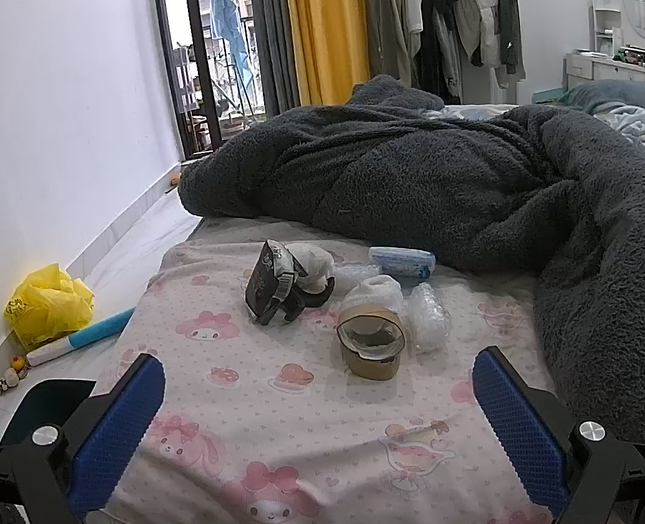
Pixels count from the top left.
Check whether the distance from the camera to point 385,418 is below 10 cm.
No

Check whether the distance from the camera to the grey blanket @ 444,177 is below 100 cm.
Yes

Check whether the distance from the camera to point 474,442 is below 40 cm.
Yes

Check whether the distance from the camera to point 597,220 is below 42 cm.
Yes

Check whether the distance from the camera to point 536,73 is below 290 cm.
Yes

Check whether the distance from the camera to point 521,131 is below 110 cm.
Yes

